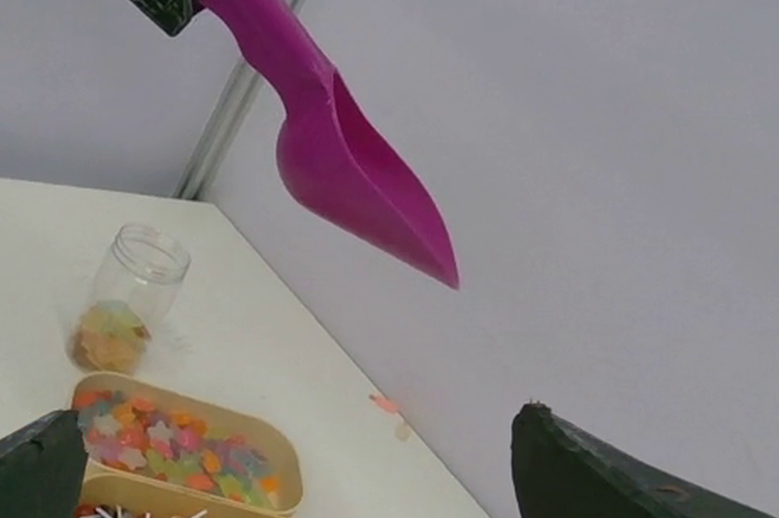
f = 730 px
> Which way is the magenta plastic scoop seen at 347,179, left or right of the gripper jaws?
Right for the magenta plastic scoop seen at 347,179.
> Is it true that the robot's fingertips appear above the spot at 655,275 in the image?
No.
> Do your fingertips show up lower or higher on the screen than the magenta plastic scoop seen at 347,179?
In the camera image, the fingertips appear lower than the magenta plastic scoop seen at 347,179.
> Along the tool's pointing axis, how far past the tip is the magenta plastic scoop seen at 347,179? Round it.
Looks like 16 centimetres.
